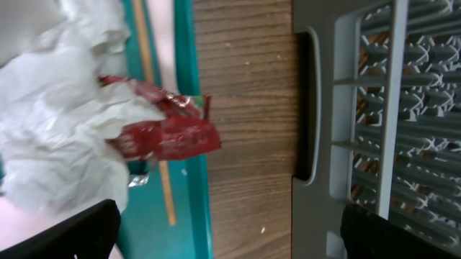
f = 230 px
Question: Which side would I find the red wrapper on relative to my fingers, left or right?
Answer: It's left for the red wrapper.

Question: how much to move the arm left or right and up or down so it lines up with the wooden stick at pixel [142, 38]
Answer: About 6.9 centimeters left and 5.6 centimeters up.

Question: Looking at the image, how far left or right of the fingertips is the teal tray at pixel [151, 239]?
Answer: For the teal tray: 7.4 centimeters left.

